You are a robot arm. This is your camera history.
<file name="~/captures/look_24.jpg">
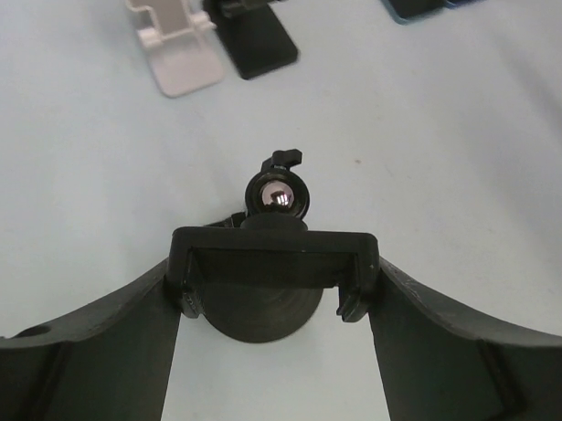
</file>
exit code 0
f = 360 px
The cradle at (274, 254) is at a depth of 122mm.
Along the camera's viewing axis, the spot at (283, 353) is 293mm out.
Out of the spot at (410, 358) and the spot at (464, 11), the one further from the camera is the spot at (464, 11).
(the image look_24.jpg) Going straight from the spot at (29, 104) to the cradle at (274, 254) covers 344mm.
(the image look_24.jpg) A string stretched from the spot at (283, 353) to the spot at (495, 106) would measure 346mm.
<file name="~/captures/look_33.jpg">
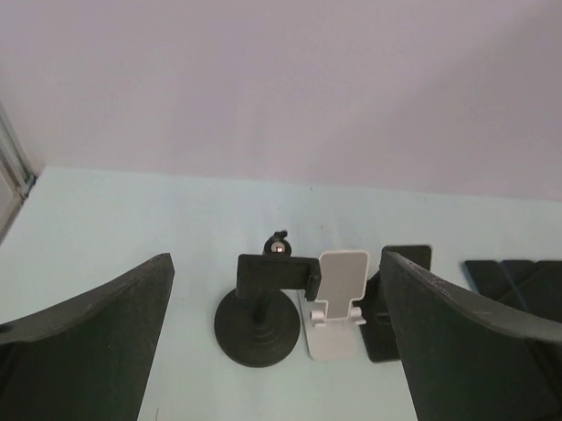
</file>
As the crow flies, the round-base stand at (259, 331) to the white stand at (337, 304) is 102mm.
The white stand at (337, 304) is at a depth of 439mm.
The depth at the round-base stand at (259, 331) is 442mm.
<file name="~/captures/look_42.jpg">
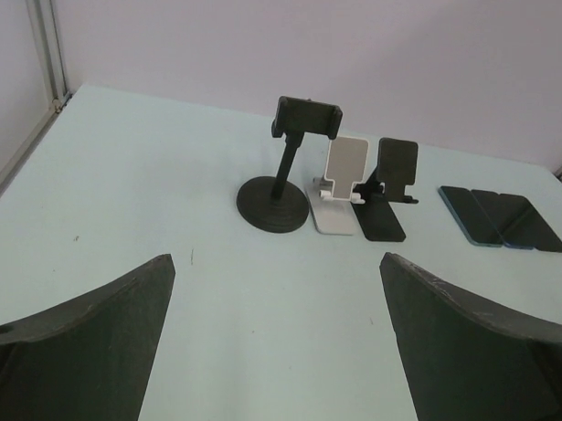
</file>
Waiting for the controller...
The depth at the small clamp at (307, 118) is 411mm.
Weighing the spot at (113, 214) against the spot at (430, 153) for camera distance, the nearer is the spot at (113, 214).
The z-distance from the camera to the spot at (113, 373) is 97mm.
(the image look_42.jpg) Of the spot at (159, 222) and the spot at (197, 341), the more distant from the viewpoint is the spot at (159, 222).
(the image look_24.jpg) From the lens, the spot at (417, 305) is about 87mm away.
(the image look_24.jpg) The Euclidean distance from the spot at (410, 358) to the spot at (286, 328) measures 206mm.
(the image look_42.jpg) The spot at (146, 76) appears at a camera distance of 667mm.
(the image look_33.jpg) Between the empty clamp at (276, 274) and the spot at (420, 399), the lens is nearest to the spot at (420, 399).
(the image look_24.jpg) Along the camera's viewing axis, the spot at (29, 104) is 340mm out.
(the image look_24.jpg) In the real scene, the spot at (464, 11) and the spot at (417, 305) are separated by 474mm, point to point.
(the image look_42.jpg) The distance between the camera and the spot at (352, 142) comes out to 519mm.
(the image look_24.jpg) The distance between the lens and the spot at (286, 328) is 287mm.
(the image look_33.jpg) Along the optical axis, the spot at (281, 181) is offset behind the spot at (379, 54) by 165mm.
